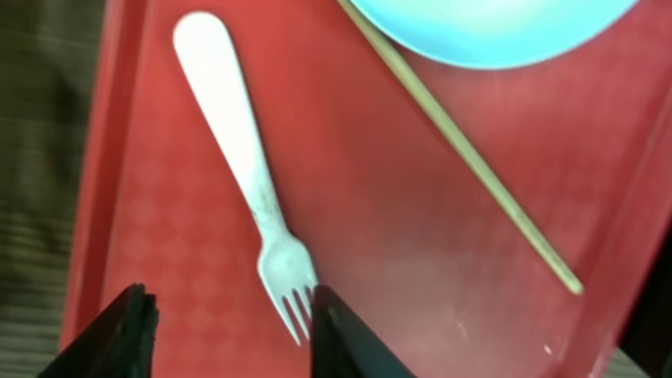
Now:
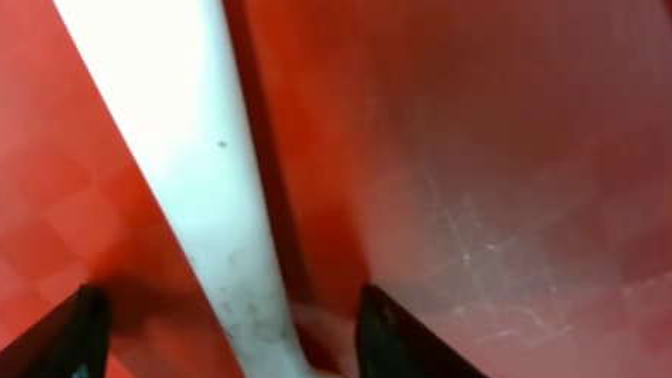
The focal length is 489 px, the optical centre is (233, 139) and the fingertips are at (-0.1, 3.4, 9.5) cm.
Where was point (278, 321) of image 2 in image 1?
[273, 204]
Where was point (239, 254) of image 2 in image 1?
[257, 173]
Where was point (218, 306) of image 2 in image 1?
[247, 196]
